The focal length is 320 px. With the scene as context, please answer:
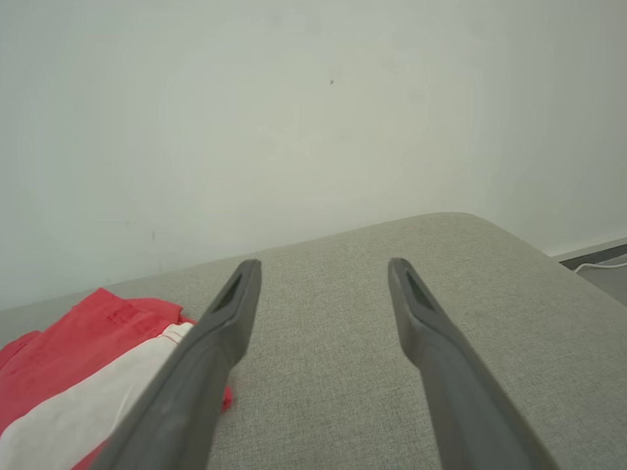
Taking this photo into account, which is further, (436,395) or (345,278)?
(345,278)

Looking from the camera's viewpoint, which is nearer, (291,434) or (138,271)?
(291,434)

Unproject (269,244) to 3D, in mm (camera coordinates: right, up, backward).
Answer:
(-85, -18, -630)

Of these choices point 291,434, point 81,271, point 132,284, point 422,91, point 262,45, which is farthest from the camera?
point 81,271

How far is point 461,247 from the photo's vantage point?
37.7 centimetres

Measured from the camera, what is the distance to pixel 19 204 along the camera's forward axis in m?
0.55

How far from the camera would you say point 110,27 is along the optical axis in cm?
46.1

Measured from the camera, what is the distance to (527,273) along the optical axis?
12.47 inches

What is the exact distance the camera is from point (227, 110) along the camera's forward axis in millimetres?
523

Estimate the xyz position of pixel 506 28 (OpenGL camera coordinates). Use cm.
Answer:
(33.1, 35.6, -51.6)

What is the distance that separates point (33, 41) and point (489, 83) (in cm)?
72.2

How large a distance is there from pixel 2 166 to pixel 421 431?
690 millimetres

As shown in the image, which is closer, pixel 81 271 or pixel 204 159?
pixel 204 159

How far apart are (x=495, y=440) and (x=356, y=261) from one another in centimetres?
32.4

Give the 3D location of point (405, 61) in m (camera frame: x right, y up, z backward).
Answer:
(0.154, 0.290, -0.521)

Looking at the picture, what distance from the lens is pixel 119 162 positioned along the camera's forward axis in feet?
1.77

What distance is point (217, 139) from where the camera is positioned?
21.28 inches

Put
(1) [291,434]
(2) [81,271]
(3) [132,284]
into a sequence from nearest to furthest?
1. (1) [291,434]
2. (3) [132,284]
3. (2) [81,271]

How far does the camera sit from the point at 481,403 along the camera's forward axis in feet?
0.20

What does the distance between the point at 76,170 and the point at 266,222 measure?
1.041 feet

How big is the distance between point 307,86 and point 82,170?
1.283 ft

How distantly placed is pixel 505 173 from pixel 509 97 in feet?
0.48

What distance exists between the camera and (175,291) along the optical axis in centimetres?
38.9
